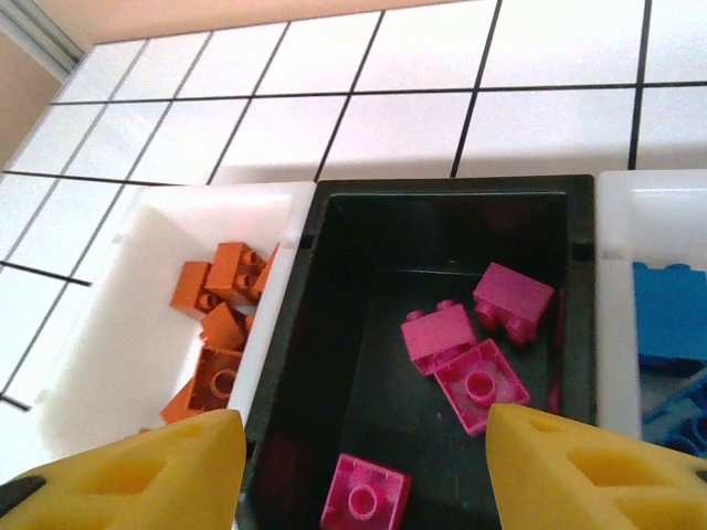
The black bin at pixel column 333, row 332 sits 12.4 cm from the gripper's fingertips.
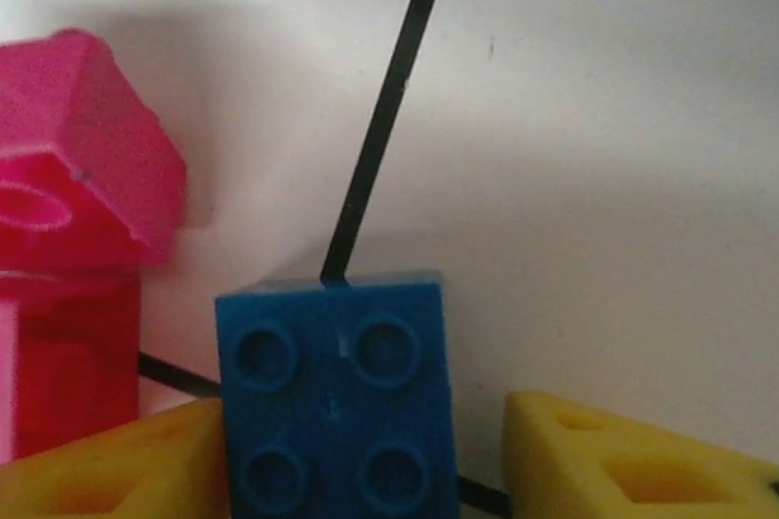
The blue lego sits 1.4 cm from the gripper's fingertips.
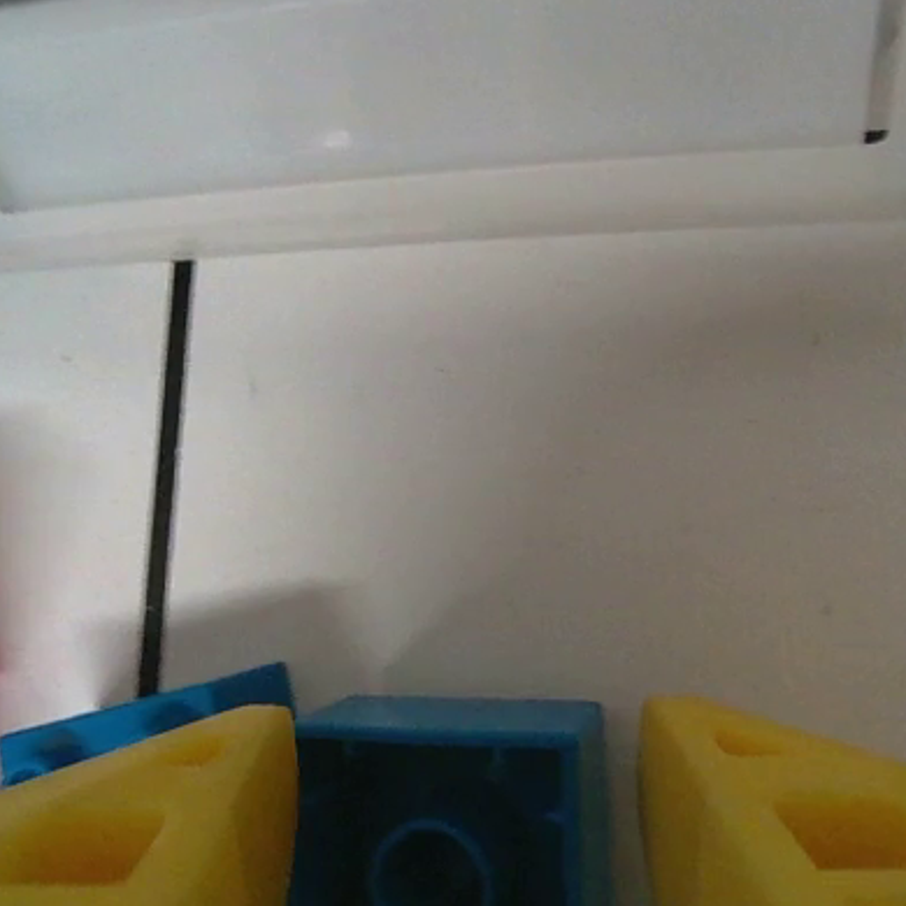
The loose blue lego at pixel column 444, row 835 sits 1.2 cm from the gripper's fingertips.
